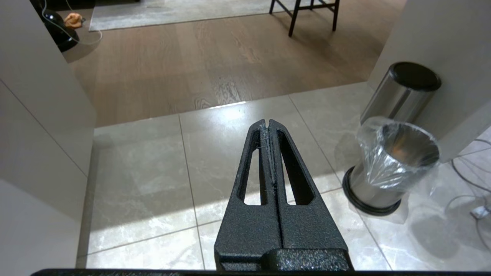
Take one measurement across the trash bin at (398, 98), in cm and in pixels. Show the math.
Actual span ≈ 19.5 cm
Edges: (378, 86), (419, 111)
Span in pixels = √((419 - 378)² + (111 - 86)²) = 48 px
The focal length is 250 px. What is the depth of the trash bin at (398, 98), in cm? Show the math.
Depth = focal length × actual span / span in pixels = 250 × 19.5 / 48 = 101.6 cm
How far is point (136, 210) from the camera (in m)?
0.961
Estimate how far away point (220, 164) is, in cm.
111.5
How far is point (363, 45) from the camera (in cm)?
185.0
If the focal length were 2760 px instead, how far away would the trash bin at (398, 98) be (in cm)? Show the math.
Depth = focal length × actual span / span in pixels = 2760 × 19.5 / 48 = 1121.2 cm
